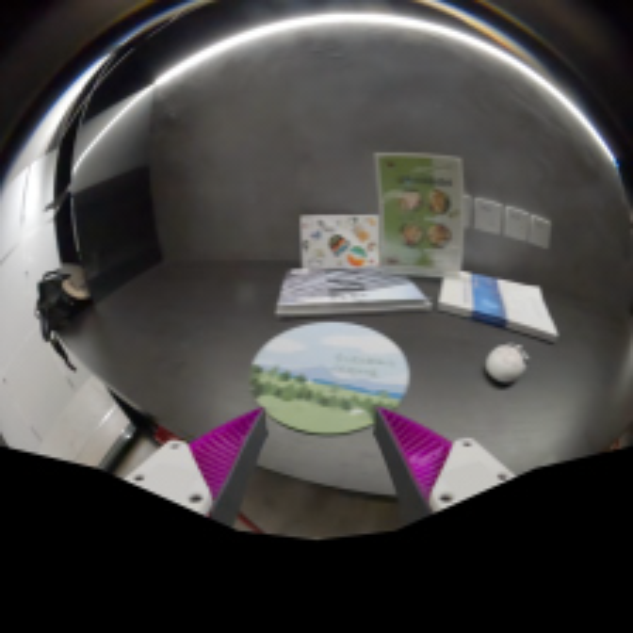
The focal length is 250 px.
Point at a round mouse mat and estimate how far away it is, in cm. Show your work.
Pixel: (332, 377)
Edges: (252, 378), (408, 378)
Size in the image = 408 - 252 = 156 px
Actual size ≈ 21.0 cm
Depth = focal length * actual size / size in the image = 250 * 21.0 / 156 = 33.7 cm
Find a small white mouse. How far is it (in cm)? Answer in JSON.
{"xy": [507, 363], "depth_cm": 26.6}
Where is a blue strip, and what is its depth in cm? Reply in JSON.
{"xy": [498, 300], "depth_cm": 44.0}
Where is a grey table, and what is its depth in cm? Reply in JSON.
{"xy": [170, 326], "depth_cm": 46.0}
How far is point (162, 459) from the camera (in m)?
0.078
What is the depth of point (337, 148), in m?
0.557
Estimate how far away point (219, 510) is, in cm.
6.1
